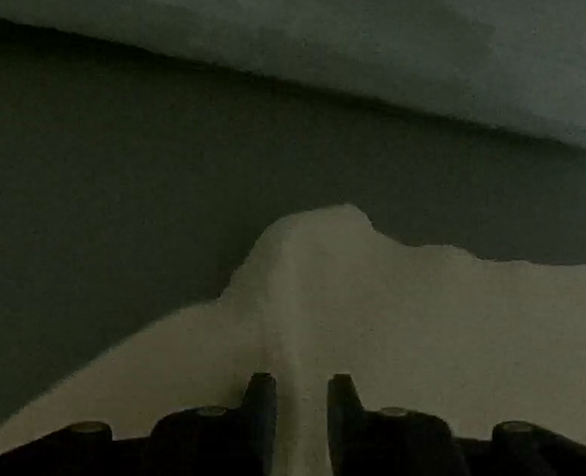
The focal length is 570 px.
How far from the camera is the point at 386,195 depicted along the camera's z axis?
0.858ft

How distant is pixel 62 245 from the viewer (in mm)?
195

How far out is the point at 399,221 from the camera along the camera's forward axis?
0.256 meters

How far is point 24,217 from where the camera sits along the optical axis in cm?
19.6
